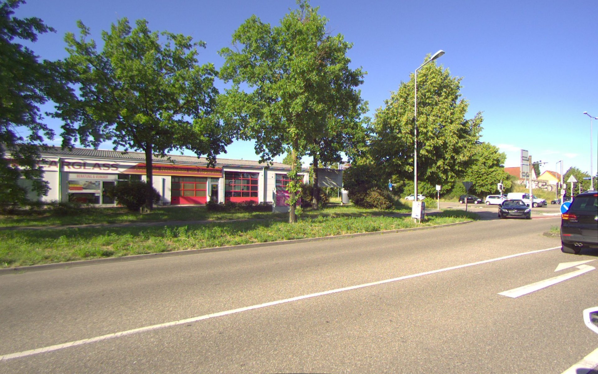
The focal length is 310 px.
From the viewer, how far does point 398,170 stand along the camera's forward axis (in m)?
20.0

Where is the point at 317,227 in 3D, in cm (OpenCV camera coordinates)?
(68, 152, 1253)

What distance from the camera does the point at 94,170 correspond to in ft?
85.2

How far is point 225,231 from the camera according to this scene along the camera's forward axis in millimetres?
10923

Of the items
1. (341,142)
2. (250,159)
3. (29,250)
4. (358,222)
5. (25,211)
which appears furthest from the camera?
(250,159)

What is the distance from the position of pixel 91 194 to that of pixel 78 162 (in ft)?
26.4

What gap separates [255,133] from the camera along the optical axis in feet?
47.6

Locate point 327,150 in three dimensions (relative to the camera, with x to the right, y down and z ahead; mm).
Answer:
(2055, -2941, 24012)

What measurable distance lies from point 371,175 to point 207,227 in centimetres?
2472

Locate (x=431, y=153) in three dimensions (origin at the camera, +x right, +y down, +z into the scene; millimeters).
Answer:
(7468, -1947, 17570)

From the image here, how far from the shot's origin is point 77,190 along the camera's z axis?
83.1 ft

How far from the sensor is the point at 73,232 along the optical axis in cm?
1006

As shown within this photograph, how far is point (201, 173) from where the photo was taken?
3073 centimetres

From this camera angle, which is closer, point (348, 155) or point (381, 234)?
point (381, 234)

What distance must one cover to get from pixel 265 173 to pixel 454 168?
20.9 meters

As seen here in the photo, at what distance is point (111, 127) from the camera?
16175 mm

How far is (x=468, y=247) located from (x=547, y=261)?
2.10m

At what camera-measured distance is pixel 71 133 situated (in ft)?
55.2

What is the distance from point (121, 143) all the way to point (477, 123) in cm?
2027

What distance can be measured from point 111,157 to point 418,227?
25.4m

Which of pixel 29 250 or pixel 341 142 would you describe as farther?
pixel 341 142

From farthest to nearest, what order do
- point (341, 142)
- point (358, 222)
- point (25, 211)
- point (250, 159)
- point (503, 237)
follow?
point (250, 159) > point (341, 142) > point (25, 211) > point (358, 222) > point (503, 237)

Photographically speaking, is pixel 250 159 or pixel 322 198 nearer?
pixel 322 198
